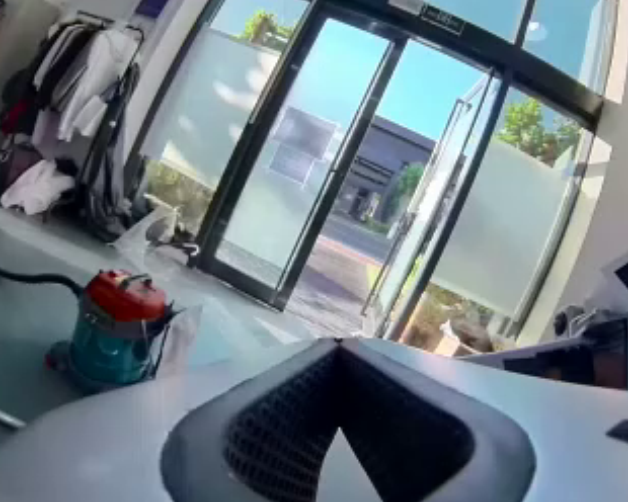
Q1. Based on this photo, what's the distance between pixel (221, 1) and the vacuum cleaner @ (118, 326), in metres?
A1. approx. 2.763 metres

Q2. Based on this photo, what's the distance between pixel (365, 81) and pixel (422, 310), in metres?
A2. approx. 1.863 metres

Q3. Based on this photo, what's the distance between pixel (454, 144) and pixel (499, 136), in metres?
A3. approx. 0.369 metres

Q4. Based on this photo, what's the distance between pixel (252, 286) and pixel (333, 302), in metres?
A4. approx. 1.079 metres

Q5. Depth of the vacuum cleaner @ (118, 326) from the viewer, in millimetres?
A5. approx. 926 millimetres

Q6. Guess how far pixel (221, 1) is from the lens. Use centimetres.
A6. approx. 213.5 centimetres

